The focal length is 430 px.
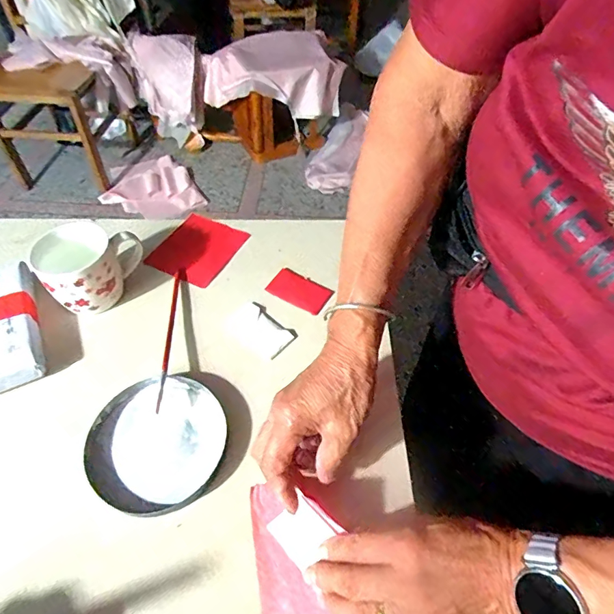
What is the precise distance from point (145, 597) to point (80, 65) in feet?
5.889

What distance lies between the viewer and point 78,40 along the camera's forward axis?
1.481 metres

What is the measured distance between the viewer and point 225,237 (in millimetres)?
581

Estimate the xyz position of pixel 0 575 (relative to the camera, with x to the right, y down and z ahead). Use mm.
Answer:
(-250, 218, 355)

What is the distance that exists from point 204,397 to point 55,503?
159mm

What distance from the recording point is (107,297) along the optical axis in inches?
19.54

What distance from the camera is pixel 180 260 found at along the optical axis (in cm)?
55.7

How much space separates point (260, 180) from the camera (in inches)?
68.14

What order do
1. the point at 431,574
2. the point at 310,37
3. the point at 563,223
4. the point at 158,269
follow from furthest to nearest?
the point at 310,37 > the point at 158,269 > the point at 431,574 > the point at 563,223

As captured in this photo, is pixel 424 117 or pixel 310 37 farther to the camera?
pixel 310 37

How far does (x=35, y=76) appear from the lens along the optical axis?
1.464 m

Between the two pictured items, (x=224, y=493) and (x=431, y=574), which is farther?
(x=224, y=493)

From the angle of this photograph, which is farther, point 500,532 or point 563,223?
point 500,532

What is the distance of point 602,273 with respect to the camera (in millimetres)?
215

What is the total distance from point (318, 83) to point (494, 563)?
1631mm

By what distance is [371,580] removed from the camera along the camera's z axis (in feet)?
1.010

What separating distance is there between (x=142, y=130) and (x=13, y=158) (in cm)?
57.0

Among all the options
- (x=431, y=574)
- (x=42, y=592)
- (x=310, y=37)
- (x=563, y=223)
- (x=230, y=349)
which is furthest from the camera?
(x=310, y=37)

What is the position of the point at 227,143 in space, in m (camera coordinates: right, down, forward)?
(-0.358, -0.732, 1.903)

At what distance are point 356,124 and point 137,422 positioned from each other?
1692 mm

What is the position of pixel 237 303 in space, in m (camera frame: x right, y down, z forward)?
(-0.084, -0.004, 0.522)

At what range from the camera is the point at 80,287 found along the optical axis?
0.458 metres

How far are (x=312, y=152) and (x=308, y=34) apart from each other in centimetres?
56.5
